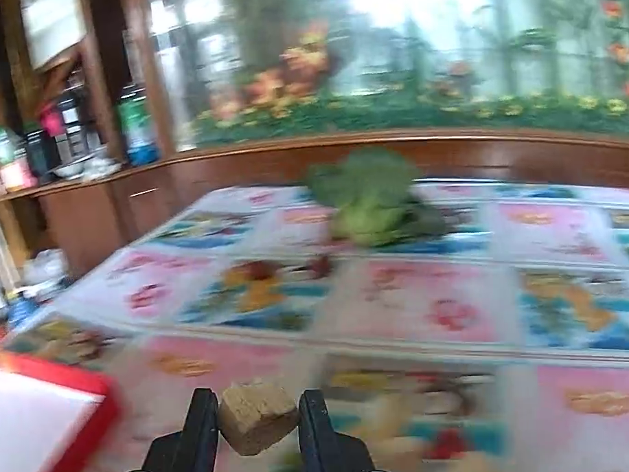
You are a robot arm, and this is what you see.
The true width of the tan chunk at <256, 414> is 2 cm.
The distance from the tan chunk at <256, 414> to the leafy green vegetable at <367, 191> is 35 cm.
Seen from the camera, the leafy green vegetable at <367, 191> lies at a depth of 41 cm.
